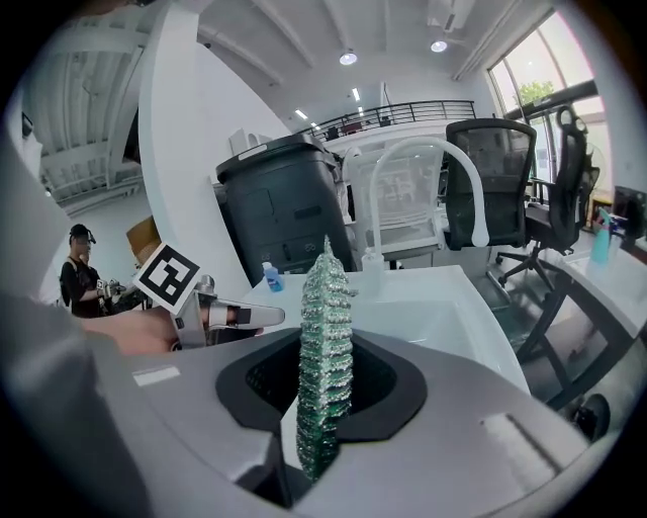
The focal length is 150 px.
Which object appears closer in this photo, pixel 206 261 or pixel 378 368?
pixel 378 368

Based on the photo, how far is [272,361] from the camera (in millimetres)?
66

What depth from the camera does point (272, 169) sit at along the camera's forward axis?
0.572m

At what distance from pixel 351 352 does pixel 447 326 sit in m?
0.373

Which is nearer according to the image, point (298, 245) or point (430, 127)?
point (298, 245)

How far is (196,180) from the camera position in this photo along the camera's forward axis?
19.31 inches

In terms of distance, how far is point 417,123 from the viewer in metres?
3.548

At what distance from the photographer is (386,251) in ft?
2.426

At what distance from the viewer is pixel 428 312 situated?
333mm

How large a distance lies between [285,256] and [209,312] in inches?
22.76

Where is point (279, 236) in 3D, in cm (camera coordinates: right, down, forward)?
(-20.7, -7.9, 68.0)

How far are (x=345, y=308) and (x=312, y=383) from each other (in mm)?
43

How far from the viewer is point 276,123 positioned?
2375mm

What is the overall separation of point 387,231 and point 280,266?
58.2 cm

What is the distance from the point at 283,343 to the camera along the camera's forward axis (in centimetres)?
7.6

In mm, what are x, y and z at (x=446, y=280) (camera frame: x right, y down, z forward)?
(335, 75, 349)

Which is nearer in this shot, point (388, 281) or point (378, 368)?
point (378, 368)

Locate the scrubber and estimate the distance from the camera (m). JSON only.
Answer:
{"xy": [327, 334], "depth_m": 0.071}
